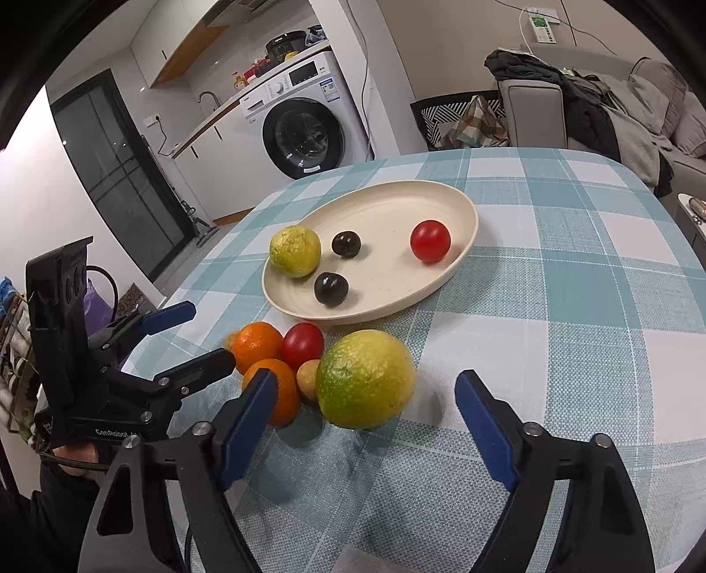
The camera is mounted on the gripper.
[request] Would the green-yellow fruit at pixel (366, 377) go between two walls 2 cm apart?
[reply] No.
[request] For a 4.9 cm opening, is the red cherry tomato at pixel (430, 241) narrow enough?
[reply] Yes.
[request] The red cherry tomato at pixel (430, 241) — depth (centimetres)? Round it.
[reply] 19 cm.
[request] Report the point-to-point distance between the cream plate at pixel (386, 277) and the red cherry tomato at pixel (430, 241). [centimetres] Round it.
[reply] 5 cm.
